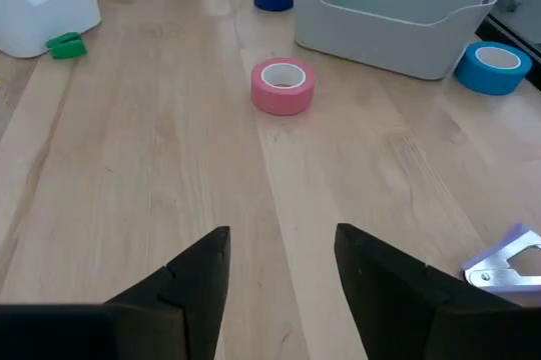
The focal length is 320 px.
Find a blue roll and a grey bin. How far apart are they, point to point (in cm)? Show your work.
Blue roll: at (493, 68), depth ≈ 31.8 cm
Grey bin: at (400, 29), depth ≈ 31.4 cm
Gap in the image plane ≈ 10.2 cm
Depth gap = 31.8 - 31.4 = 0.4 cm
Total distance = sqrt(gap in the image plane^2 + depth gap^2) = sqrt(10.2^2 + 0.4^2) = 10.2 cm
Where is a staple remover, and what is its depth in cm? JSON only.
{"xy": [495, 273], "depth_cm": 19.9}
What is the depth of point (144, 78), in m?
0.351
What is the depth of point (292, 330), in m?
0.192
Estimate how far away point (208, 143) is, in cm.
29.0
